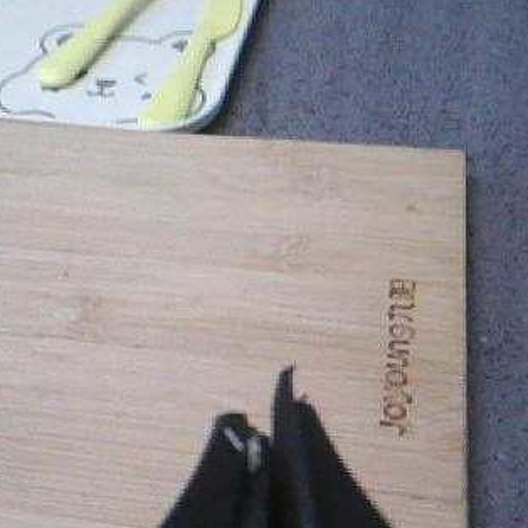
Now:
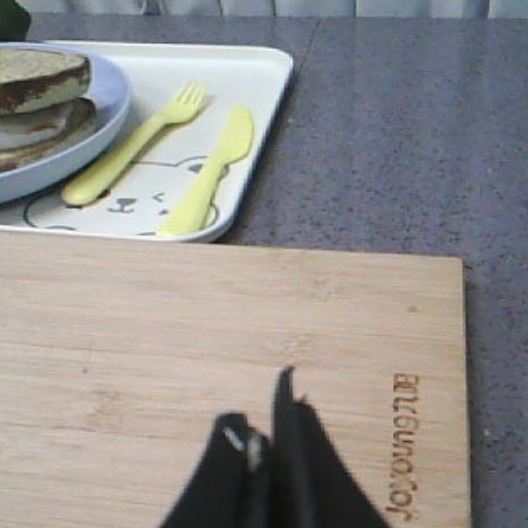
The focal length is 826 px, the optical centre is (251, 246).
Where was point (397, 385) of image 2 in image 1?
[393, 292]
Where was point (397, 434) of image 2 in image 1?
[392, 344]
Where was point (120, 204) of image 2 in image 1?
[99, 86]
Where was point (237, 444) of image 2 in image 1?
on the gripper
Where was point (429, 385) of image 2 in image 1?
[426, 292]
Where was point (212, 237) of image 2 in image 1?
[198, 126]
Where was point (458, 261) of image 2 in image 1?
[460, 154]
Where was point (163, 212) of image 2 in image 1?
[146, 97]
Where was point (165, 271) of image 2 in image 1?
[149, 164]
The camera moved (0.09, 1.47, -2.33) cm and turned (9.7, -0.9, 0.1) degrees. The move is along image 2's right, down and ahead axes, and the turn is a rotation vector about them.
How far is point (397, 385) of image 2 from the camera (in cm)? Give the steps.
Match in image 1: (393, 292)
Lens distortion: small
Without the rotation = (393, 292) rotated by (-9.7, 0.9, -0.1) degrees = (410, 435)
Disparity in y = 435 − 385 = 50 px
Pixels from centre = 435 − 246 = 189 px
Depth = (focal length × move down − pixels from centre × move ahead) ÷ disparity = (826 × 1.47 − 189 × (-2.33)) ÷ 50 = (1214.22 − (-440.37)) ÷ 50 = 1654.59 ÷ 50 = 33.1 cm
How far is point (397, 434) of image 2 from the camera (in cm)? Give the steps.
Match in image 1: (392, 344)
Lens distortion: small
Without the rotation = (392, 344) rotated by (-9.7, 0.9, -0.1) degrees = (411, 490)
Disparity in y = 490 − 434 = 56 px
Pixels from centre = 490 − 246 = 244 px
Depth = (focal length × move down − pixels from centre × move ahead) ÷ disparity = (826 × 1.47 − 244 × (-2.33)) ÷ 56 = (1214.22 − (-568.52)) ÷ 56 = 1782.74 ÷ 56 = 31.8 cm
